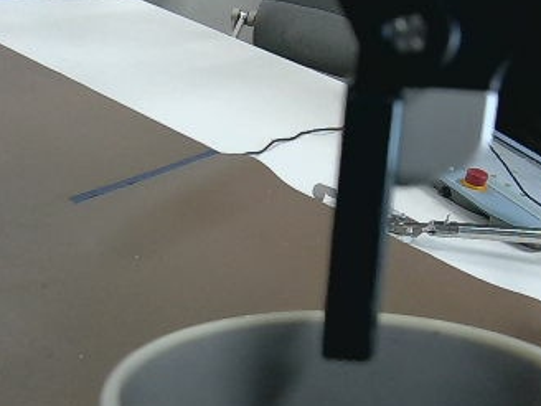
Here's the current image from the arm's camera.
Q1. between the spot at x=441, y=263 and the spot at x=60, y=47 which is further from camera
A1. The spot at x=60, y=47.

Q2. How far off is the spot at x=231, y=372 from whoever took this picture?
A2. Approximately 0.15 metres.

Q3. From this vantage point, how far off is the spot at x=470, y=146?
A3. Approximately 0.12 metres.

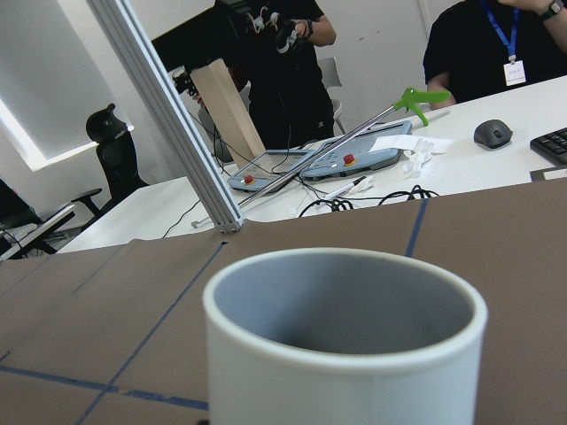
Q4. between the spot at x=339, y=298 and the spot at x=429, y=354 which is further from camera
A4. The spot at x=339, y=298.

Q5. How far off is the spot at x=551, y=266 from whoever took this picture?
A5. Approximately 0.44 metres.

Q6. From this vantage point, how far off is the spot at x=322, y=388?
A6. Approximately 0.08 metres.

